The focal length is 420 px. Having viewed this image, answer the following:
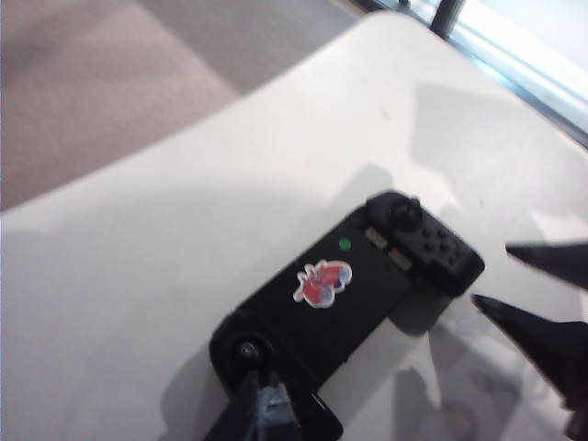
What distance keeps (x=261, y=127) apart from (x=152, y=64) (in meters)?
1.21

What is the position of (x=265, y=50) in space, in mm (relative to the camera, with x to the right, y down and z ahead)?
(-138, -642, 1572)

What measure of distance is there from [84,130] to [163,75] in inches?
13.02

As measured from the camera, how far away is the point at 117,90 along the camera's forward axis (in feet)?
4.51

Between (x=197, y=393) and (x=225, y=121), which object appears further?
(x=225, y=121)

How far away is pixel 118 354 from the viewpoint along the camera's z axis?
306mm

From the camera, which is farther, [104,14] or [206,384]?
[104,14]

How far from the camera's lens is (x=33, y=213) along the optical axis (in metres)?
0.35

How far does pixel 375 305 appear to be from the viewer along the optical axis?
1.057 feet

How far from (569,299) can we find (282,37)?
150.7cm

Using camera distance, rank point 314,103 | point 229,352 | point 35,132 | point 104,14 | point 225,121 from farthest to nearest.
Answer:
point 104,14
point 35,132
point 314,103
point 225,121
point 229,352

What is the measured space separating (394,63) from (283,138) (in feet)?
0.62

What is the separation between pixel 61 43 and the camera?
4.746 feet

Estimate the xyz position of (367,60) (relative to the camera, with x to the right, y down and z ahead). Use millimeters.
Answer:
(81, -197, 509)

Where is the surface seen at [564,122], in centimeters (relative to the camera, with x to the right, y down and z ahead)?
(84.4, -31.9, 134.6)

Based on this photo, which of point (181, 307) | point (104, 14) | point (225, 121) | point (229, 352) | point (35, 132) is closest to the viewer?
point (229, 352)

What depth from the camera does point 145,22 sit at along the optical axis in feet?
5.11

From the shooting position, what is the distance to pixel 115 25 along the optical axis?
5.021 ft

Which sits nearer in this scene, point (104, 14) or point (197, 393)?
point (197, 393)

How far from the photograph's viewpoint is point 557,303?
379 millimetres

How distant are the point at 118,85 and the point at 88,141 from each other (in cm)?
24.5

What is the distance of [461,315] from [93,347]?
0.29m

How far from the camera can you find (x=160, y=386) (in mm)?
299
